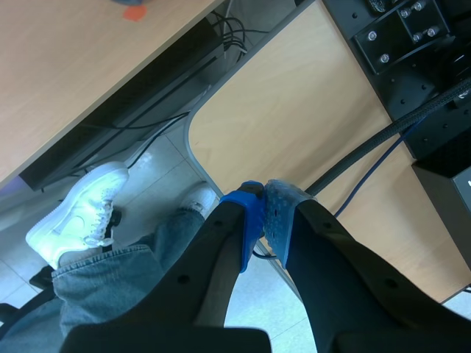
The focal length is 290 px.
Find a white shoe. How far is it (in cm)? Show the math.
Pixel: (74, 227)
Endpoints: (46, 261), (128, 177)
Apparent size = sqrt((128 - 46)**2 + (261 - 177)**2) = 117 px
True size ~ 27.0 cm
Distance = focal length * true size / apparent size = 290 * 27.0 / 117 = 66.9 cm
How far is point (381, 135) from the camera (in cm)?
34.1
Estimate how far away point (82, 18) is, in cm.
35.1
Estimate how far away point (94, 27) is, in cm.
35.4
